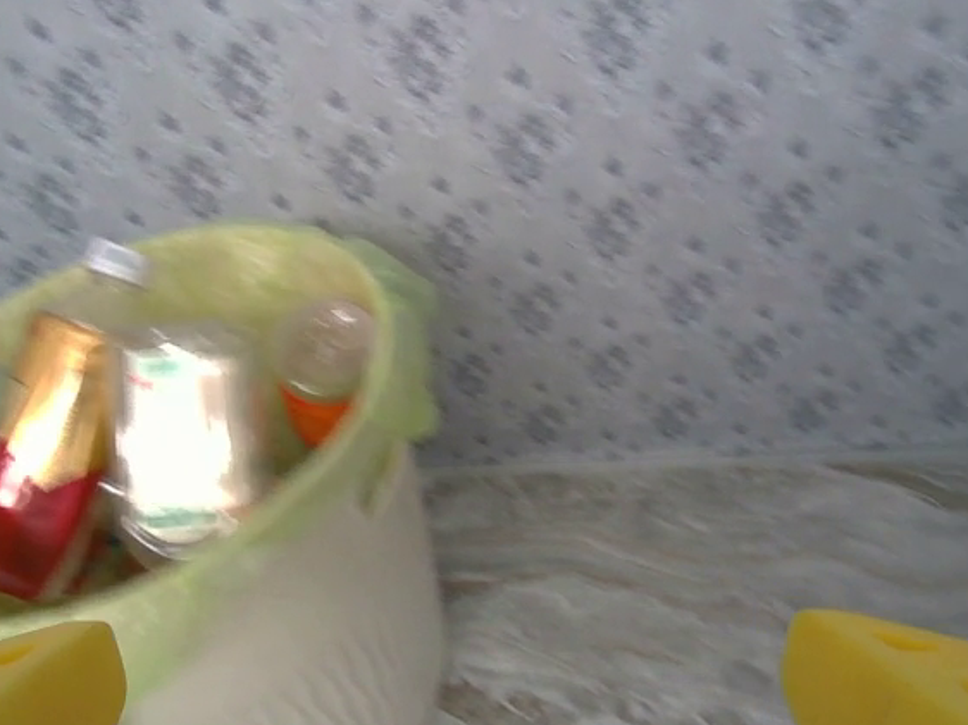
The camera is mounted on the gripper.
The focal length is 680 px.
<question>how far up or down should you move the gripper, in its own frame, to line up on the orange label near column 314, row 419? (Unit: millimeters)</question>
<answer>Down by 80 millimeters</answer>
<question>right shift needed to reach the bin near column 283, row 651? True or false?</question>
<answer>False</answer>
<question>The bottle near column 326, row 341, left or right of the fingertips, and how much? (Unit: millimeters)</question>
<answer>Left by 58 millimeters</answer>
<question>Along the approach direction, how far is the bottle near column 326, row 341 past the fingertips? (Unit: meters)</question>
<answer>~0.237 meters</answer>
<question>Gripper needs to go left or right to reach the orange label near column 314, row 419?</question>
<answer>Left</answer>
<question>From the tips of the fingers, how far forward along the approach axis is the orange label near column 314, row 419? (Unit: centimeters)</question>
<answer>~22.3 centimeters</answer>
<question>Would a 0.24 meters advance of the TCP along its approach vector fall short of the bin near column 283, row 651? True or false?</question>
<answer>False</answer>
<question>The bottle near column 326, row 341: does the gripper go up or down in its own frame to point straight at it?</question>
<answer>Down</answer>
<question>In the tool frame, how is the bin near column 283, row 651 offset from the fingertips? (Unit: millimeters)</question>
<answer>Left by 70 millimeters; down by 151 millimeters; forward by 144 millimeters</answer>
